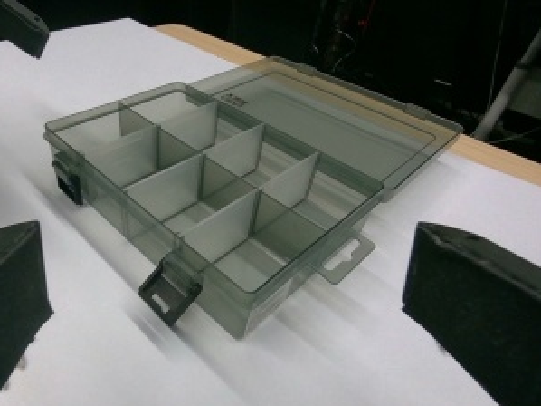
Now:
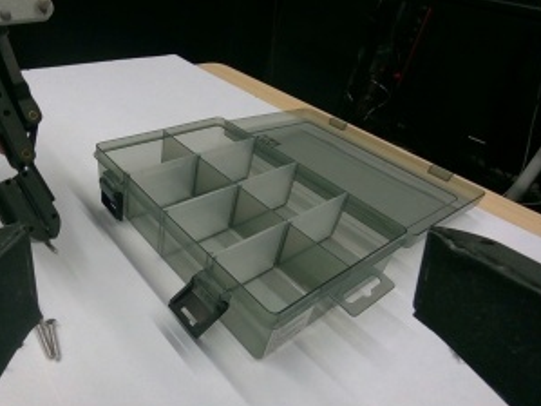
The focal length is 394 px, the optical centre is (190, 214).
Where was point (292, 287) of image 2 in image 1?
[269, 257]
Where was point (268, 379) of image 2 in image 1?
[251, 359]
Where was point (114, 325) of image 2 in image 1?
[82, 320]
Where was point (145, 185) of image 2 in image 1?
[102, 165]
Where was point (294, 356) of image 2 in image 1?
[276, 330]
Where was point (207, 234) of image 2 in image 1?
[174, 210]
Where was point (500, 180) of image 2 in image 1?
[466, 121]
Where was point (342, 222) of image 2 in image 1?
[317, 181]
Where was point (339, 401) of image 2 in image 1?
[326, 373]
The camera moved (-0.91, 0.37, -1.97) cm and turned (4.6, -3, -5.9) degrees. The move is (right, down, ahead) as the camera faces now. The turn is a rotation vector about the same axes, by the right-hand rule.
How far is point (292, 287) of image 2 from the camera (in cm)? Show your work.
Same point in image 1: (269, 257)
Lens distortion: small
Corrected for the turn = (269, 257) rotated by (-4.6, 3, 5.9) degrees = (285, 299)
Disparity in y = 299 − 287 = 12 px
Pixels from centre = 299 − 214 = 85 px
Depth = (focal length × move down − pixels from centre × move ahead) ÷ disparity = (394 × 0.37 − 85 × (-1.97)) ÷ 12 = (145.78 − (-167.45)) ÷ 12 = 313.23 ÷ 12 = 26.1 cm
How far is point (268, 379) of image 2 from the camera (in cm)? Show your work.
Same point in image 1: (251, 359)
Lens distortion: small
Corrected for the turn = (251, 359) rotated by (-4.6, 3, 5.9) degrees = (257, 404)
Disparity in y = 404 − 379 = 25 px
Pixels from centre = 404 − 214 = 190 px
Depth = (focal length × move down − pixels from centre × move ahead) ÷ disparity = (394 × 0.37 − 190 × (-1.97)) ÷ 25 = (145.78 − (-374.3)) ÷ 25 = 520.08 ÷ 25 = 20.8 cm
